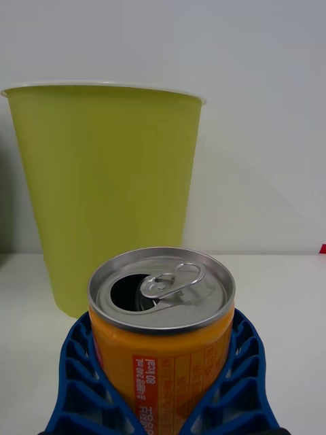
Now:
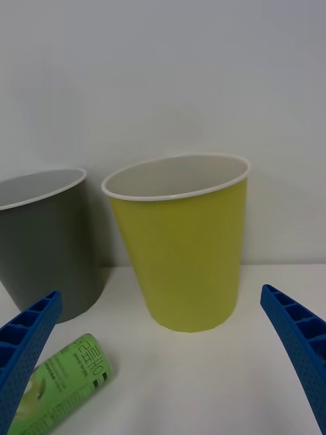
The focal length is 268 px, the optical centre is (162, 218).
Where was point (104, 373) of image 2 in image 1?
out of view
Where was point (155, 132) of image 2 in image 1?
[89, 72]
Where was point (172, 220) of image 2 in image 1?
[103, 124]
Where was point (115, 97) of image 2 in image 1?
[40, 15]
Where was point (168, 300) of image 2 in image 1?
[85, 268]
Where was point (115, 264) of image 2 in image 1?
[16, 251]
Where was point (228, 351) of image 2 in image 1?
hidden
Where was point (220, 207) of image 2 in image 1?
[170, 120]
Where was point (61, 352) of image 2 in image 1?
out of view
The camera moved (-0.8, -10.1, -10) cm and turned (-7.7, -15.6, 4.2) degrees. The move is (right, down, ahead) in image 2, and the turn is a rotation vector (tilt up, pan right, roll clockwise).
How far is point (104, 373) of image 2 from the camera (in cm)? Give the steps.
In image 1: out of view, so can't triangulate
Depth by eye ≈ 32.4 cm
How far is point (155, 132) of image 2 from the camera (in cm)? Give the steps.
In image 1: (89, 72)
Lens distortion: small
Without the rotation = (89, 72) rotated by (7.7, 15.6, -4.2) degrees = (149, 32)
Disparity in y = 32 - 132 = -100 px
Pixels from centre = 32 - 218 = -186 px
Depth = (focal length · move down - pixels from centre · move ahead) / disparity = (268 · (-10.1) - (-186) · (-10)) / (-100) = (-2706.8 - 1860) / (-100) = -4566.8 / (-100) = 45.7 cm
